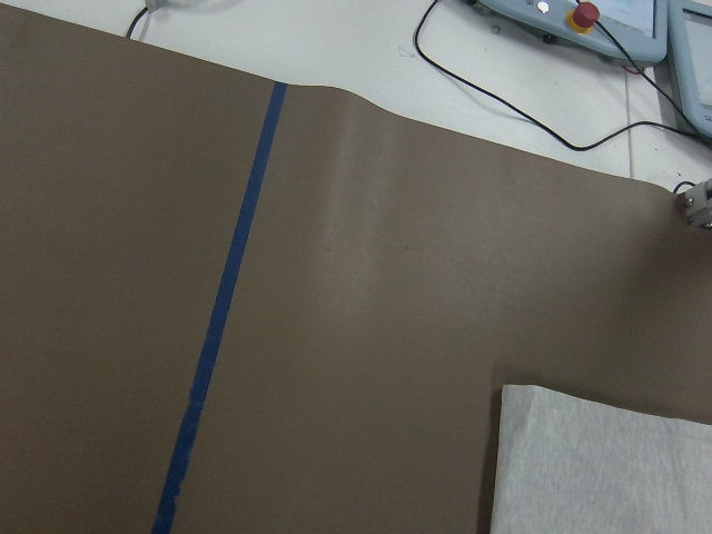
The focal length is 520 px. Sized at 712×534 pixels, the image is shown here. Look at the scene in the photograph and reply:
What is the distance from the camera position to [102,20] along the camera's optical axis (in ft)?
1.699

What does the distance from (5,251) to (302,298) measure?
0.188 m

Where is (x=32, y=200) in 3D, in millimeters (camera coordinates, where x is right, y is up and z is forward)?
(-212, 45, 337)

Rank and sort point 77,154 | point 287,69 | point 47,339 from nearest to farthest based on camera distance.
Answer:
point 47,339
point 77,154
point 287,69

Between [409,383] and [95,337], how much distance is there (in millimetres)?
203

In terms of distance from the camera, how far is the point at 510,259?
15.94 inches

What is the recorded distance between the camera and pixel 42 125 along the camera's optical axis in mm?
357

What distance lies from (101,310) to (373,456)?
195mm

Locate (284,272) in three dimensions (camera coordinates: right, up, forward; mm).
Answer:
(-50, -1, 360)

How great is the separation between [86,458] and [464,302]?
264mm

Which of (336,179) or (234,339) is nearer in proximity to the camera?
(234,339)

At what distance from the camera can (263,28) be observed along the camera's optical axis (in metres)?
0.559

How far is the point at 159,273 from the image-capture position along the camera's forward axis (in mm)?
340

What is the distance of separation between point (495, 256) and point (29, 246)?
324 mm

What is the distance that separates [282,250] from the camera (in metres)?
0.365

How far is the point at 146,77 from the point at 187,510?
0.994 ft

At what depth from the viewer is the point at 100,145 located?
0.361m

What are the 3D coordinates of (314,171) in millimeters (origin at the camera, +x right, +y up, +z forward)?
(-32, 74, 391)

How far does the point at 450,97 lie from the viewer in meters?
0.584

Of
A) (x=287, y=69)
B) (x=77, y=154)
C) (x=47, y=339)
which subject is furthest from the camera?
(x=287, y=69)

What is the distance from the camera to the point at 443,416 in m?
0.350

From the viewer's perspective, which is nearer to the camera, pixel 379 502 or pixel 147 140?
pixel 379 502

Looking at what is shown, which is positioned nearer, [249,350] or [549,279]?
[249,350]
